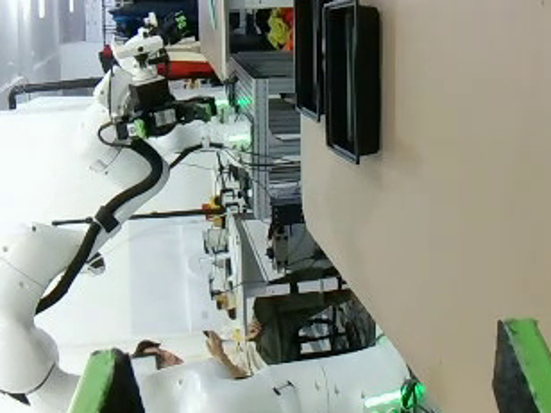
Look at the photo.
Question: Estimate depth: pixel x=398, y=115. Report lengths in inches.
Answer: 26.2

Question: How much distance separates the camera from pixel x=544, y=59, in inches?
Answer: 15.5

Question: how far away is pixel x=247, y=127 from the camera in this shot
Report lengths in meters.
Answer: 2.715

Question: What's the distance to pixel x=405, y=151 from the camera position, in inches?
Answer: 25.9

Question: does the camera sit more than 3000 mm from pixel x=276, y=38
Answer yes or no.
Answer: Yes.

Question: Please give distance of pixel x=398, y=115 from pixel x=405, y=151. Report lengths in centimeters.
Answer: 3.9

